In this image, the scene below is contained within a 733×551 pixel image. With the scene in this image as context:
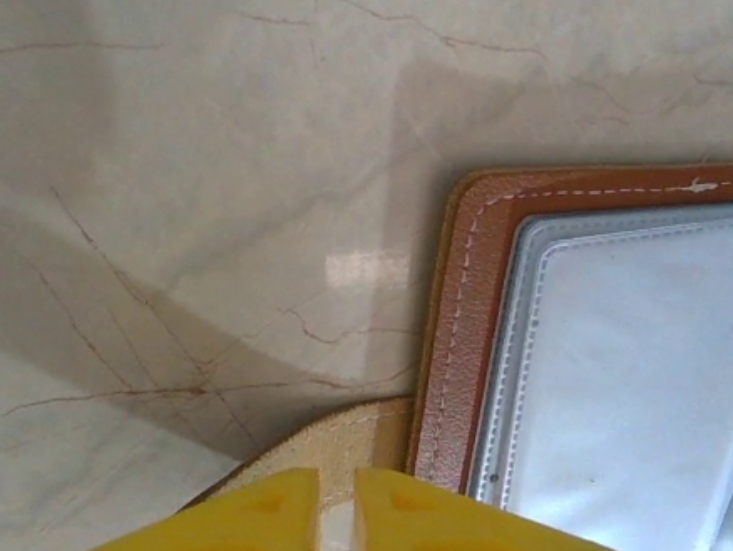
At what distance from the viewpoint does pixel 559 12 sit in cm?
9.3

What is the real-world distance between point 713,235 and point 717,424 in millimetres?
42

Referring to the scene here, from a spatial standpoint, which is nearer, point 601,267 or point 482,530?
point 482,530

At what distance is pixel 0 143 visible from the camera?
0.248 ft

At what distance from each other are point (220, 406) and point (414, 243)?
4.0 cm

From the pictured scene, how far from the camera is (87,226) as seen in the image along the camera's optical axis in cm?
8.4

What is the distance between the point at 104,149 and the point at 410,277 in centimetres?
5.0

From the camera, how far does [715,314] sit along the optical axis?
0.12 m

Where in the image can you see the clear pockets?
[643, 370]

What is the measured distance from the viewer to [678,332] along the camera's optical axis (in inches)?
4.56

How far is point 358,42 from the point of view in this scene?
85 millimetres

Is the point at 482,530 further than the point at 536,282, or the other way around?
the point at 536,282

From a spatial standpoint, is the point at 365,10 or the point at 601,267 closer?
the point at 365,10

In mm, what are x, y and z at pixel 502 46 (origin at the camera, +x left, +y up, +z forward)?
(-19, 32, 93)

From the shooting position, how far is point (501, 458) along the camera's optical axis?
119 millimetres

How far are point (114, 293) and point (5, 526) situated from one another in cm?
4.4

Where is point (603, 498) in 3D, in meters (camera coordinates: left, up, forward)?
(-0.045, -0.043, 0.130)

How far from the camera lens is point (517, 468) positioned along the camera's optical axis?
0.12 metres
